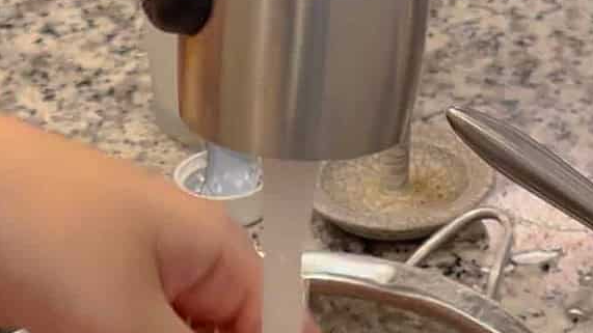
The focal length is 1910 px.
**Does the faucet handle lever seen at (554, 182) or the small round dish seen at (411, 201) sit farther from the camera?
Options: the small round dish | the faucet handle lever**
the small round dish

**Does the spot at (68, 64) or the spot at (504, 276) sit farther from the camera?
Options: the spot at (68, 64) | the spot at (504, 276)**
the spot at (68, 64)

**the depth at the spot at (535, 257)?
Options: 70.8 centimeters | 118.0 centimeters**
70.8 centimeters

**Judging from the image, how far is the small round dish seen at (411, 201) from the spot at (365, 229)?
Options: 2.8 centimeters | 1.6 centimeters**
2.8 centimeters

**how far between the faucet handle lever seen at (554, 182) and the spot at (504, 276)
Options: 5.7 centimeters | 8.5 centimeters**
8.5 centimeters

